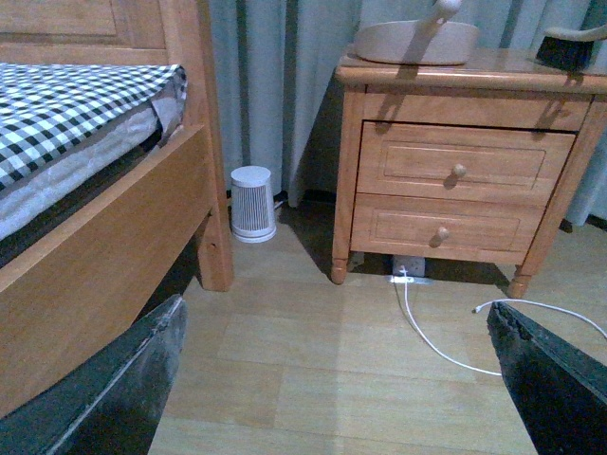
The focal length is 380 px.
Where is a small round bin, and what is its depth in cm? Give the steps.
Location: (253, 223)
Endpoints: (252, 166), (254, 242)
Span in pixels = √((254 − 252)² + (242 − 166)²) = 76 px
Actual span ≈ 21.1 cm
Depth = focal length × actual span ÷ span in pixels = 380 × 21.1 ÷ 76 = 105.5 cm
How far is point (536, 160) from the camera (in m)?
0.708
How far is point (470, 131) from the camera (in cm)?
70.1
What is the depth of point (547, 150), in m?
0.697
